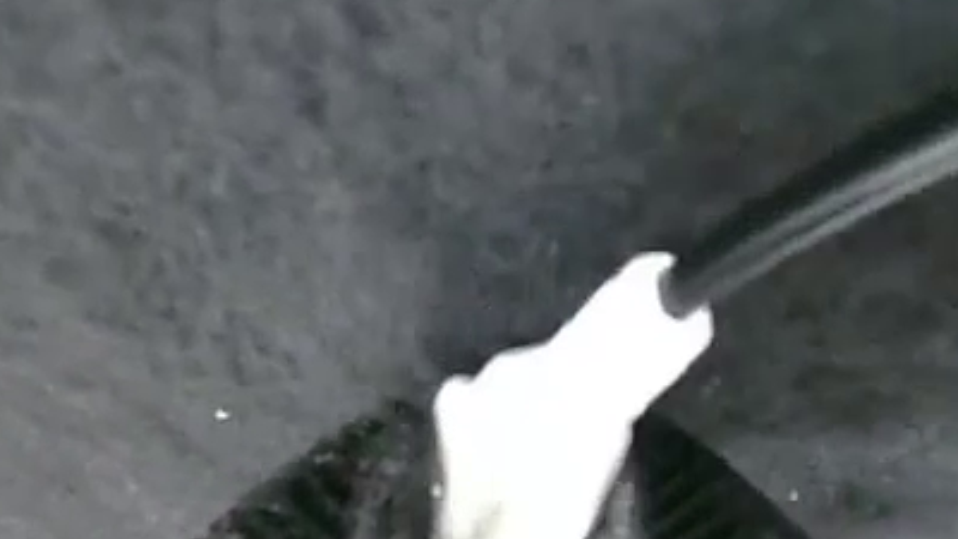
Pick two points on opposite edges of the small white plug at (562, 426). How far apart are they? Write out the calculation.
Actual size ≈ 2.0 cm
Opposite edges: (466, 373), (623, 460)
Size in the image = √((623 − 466)² + (460 − 373)²) = 179 px
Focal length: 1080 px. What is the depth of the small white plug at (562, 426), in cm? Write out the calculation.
Distance from the camera = focal length × actual size ÷ size in the image = 1080 × 2.0 ÷ 179 = 12.1 cm
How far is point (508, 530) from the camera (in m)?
0.12
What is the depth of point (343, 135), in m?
0.09
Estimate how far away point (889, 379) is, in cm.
11.4
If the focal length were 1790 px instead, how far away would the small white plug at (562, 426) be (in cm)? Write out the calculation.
Distance from the camera = focal length × actual size ÷ size in the image = 1790 × 2.0 ÷ 179 = 20.0 cm
